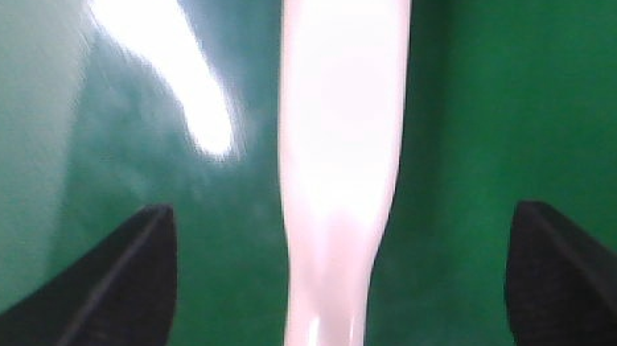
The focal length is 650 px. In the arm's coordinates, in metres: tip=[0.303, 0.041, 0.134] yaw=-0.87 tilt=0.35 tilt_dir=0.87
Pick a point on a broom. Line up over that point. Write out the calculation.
Broom: pixel (342, 97)
Spot straight below the gripper: (353, 183)
Offset right in the picture ≈ -0.004 m
Offset up in the picture ≈ 0.025 m
Picture right, in the arm's axes = (cos(yaw), sin(yaw)) = (cos(-0.87), sin(-0.87)) = (0.645, -0.764)
Picture up, in the arm's axes = (-sin(yaw), cos(yaw)) = (0.764, 0.645)
Move = offset right × picture right + offset up × picture up = -0.004 × (0.645, -0.764) + 0.025 × (0.764, 0.645) = (0.017, 0.019) m
New position = tip + move = (0.303, 0.041) + (0.017, 0.019) = (0.320, 0.060) m
Distance to move = √(0.017² + 0.019²) = 0.025 m
Lined up already (within 0.02 m)? 0.025 ≥ 0.02, so no
